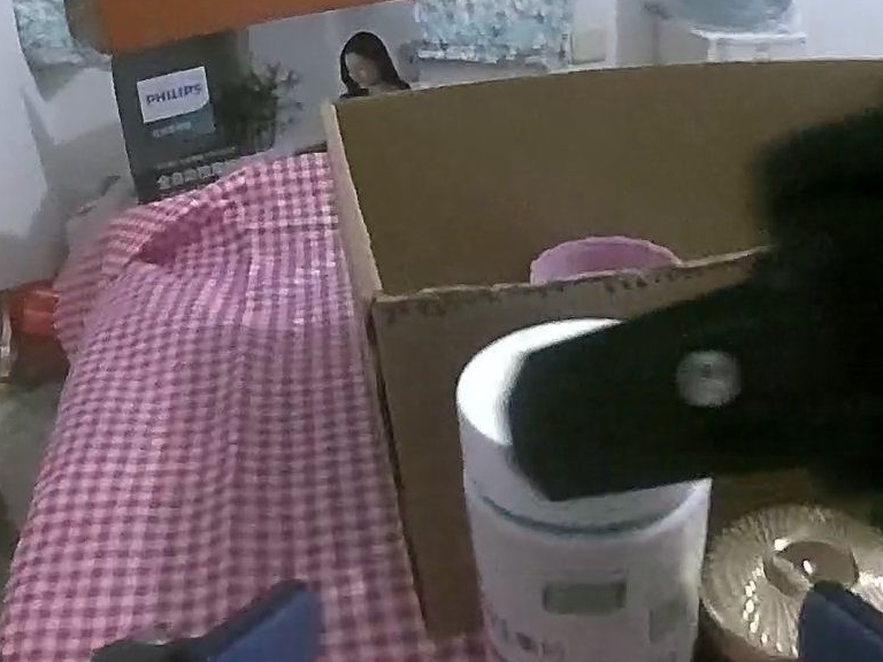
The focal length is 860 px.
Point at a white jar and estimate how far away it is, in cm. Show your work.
Position in the image: (591, 585)
Edge pixels: (477, 562), (704, 531)
Apparent size = √((704 − 477)² + (562 − 531)²) = 229 px
Real size ≈ 4.6 cm
Depth = focal length × real size ÷ apparent size = 860 × 4.6 ÷ 229 = 17.3 cm
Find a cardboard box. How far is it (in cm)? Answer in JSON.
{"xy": [457, 181], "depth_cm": 39.3}
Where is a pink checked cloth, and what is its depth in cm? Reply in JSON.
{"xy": [214, 461], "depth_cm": 32.4}
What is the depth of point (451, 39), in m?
1.753
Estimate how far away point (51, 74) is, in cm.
151.1
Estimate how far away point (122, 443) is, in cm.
33.2
